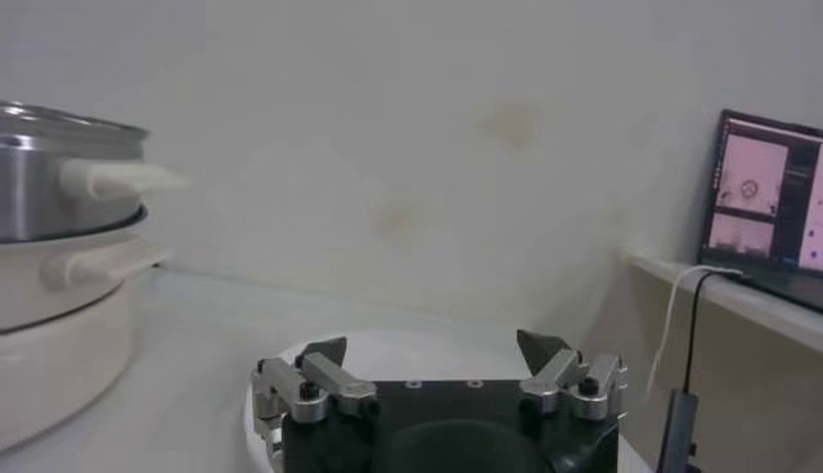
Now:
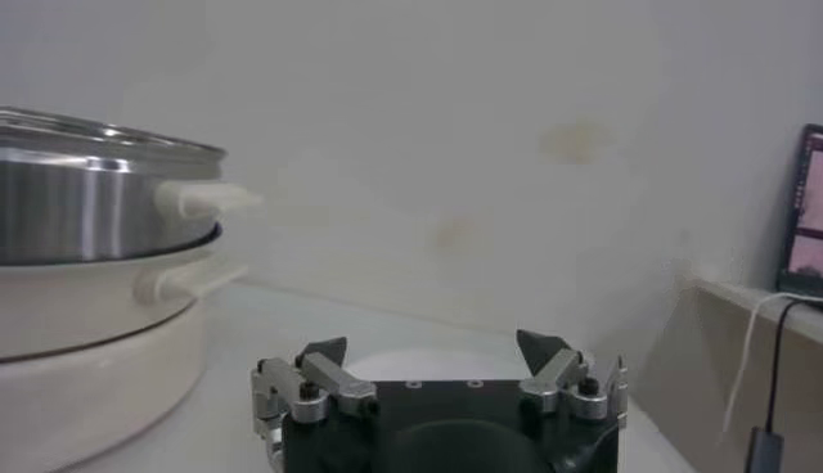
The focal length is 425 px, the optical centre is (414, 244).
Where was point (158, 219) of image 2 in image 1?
[69, 199]
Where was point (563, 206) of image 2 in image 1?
[504, 188]
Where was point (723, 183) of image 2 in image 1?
[651, 165]
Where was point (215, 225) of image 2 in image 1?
[139, 208]
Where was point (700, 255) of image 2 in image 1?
[631, 233]
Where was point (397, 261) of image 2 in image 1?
[343, 245]
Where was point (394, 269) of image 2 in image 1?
[340, 253]
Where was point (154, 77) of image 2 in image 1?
[76, 55]
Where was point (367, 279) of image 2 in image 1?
[313, 264]
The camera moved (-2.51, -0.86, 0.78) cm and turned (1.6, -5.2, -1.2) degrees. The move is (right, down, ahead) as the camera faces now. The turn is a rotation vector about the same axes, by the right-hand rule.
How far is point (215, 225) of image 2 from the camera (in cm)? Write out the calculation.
Same point in image 1: (139, 208)
Lens distortion: small
Corrected for the turn = (139, 208) rotated by (-1.6, 5.2, 1.2) degrees = (192, 216)
Shift in x = 192 - 215 = -23 px
Pixels from centre = 192 - 414 = -222 px
Depth = (focal length * move right - pixels from centre * move ahead) / shift = (425 * (-2.51) - (-222) * 0.78) / (-23) = (-1066.75 - (-173.16)) / (-23) = -893.59 / (-23) = 38.9 cm
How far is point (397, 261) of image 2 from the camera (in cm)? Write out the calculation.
Same point in image 1: (343, 245)
Lens distortion: small
Corrected for the turn = (343, 245) rotated by (-1.6, 5.2, 1.2) degrees = (382, 256)
Shift in x = 382 - 397 = -15 px
Pixels from centre = 382 - 414 = -32 px
Depth = (focal length * move right - pixels from centre * move ahead) / shift = (425 * (-2.51) - (-32) * 0.78) / (-15) = (-1066.75 - (-24.96)) / (-15) = -1041.79 / (-15) = 69.5 cm
